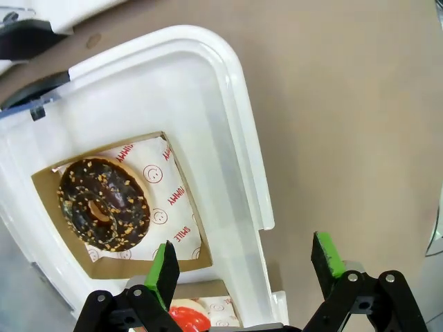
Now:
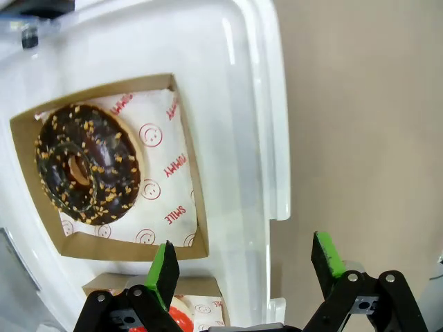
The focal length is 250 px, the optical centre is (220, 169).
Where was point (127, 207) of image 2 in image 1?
[143, 235]
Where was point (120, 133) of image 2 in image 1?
[128, 181]
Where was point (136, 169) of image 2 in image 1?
[145, 206]
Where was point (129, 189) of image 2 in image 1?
[142, 222]
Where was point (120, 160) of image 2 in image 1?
[132, 201]
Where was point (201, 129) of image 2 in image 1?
[192, 165]
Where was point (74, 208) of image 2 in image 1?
[99, 241]
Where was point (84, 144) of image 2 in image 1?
[101, 192]
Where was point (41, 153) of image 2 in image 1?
[65, 201]
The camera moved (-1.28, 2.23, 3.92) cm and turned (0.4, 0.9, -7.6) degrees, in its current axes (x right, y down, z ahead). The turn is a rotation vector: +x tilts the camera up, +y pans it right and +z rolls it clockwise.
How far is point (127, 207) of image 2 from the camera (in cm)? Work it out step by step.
In image 1: (143, 235)
Lens distortion: too large to triangulate
Estimated depth ≈ 16.6 cm
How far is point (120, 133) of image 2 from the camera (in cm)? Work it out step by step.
In image 1: (128, 181)
Lens distortion: too large to triangulate
Estimated depth ≈ 15.2 cm
